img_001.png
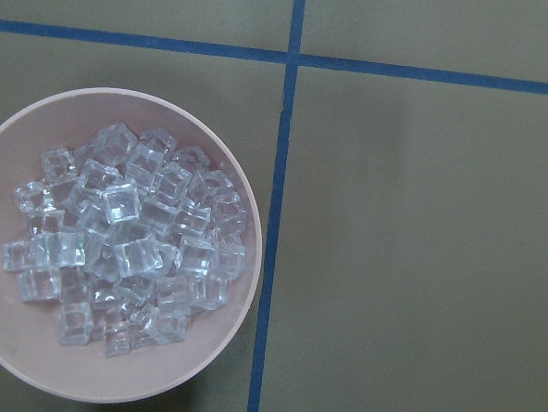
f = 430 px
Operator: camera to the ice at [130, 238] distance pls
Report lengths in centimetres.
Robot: 30.9 cm.
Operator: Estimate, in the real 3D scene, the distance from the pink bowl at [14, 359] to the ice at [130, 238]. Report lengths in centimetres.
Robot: 10.6 cm.
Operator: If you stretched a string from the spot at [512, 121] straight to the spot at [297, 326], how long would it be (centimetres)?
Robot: 26.0 cm.
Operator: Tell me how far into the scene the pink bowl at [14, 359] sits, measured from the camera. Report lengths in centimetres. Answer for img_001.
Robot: 28.0 cm.
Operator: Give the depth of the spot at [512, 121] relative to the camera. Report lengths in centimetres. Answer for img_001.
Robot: 37.4 cm.
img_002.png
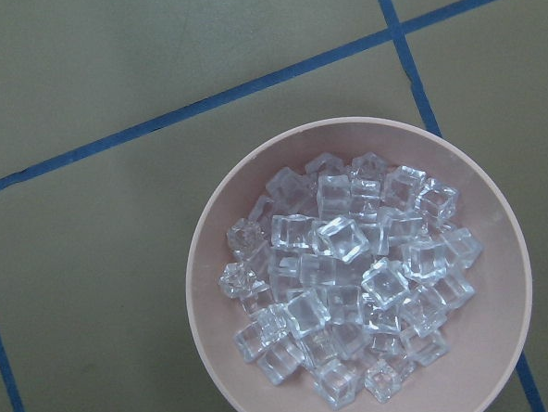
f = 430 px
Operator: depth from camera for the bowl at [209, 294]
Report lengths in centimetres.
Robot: 28.0 cm.
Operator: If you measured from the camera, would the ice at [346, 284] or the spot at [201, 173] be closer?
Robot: The ice at [346, 284].
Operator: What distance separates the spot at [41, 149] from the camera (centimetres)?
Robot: 36.7 cm.
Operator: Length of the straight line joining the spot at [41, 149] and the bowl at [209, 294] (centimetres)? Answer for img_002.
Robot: 20.9 cm.
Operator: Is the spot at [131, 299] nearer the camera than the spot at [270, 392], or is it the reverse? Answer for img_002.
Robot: The spot at [270, 392].
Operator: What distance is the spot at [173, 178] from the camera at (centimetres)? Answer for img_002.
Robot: 35.9 cm.
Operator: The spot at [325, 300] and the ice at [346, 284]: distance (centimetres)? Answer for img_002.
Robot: 1.9 cm.
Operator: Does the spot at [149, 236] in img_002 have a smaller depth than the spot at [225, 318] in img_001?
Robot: No.
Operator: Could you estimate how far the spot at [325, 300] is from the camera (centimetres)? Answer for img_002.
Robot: 29.1 cm.
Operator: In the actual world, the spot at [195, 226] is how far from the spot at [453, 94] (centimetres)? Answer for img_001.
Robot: 24.9 cm.
